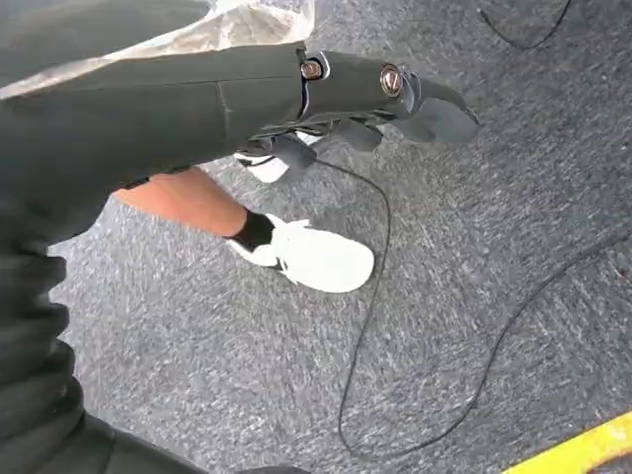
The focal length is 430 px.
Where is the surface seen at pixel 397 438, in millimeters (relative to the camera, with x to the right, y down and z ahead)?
(120, 297, 618)

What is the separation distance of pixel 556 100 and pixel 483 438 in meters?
0.539

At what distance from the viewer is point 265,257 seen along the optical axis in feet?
2.587

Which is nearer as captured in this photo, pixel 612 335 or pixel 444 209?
pixel 612 335

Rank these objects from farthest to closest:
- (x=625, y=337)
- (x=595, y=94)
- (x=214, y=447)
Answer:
1. (x=214, y=447)
2. (x=595, y=94)
3. (x=625, y=337)

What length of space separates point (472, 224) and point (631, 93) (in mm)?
307

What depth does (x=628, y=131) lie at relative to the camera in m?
0.595

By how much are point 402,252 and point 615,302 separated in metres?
0.321

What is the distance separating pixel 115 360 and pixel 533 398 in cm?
97.6

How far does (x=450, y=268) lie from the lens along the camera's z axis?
2.195ft

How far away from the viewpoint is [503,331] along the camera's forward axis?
589 millimetres

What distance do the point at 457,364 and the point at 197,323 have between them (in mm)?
592

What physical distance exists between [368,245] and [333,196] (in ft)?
0.488

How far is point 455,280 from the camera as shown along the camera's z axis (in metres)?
0.657

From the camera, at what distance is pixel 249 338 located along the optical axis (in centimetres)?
86.7

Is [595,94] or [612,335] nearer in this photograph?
[612,335]

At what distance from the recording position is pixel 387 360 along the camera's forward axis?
2.208 feet

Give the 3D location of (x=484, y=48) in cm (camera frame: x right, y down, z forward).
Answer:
(32.2, -36.0, 79.7)

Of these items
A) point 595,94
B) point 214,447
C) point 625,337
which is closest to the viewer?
point 625,337

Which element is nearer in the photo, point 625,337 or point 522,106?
point 625,337

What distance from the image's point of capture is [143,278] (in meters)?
1.159

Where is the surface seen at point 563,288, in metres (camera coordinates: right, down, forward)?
(0.341, 0.072, 0.565)

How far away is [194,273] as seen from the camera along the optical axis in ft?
3.427
